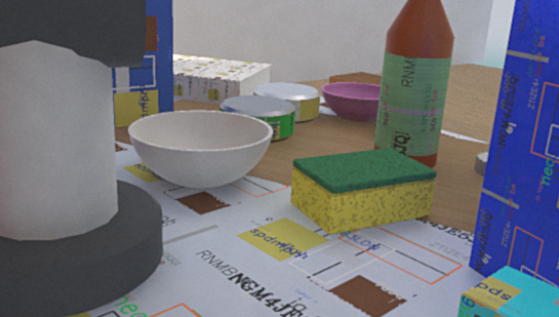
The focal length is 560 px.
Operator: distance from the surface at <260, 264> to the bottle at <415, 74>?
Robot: 25.3 centimeters
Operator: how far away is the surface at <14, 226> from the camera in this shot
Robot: 30.2 centimeters
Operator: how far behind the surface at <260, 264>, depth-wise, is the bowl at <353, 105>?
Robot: 31.7 centimeters
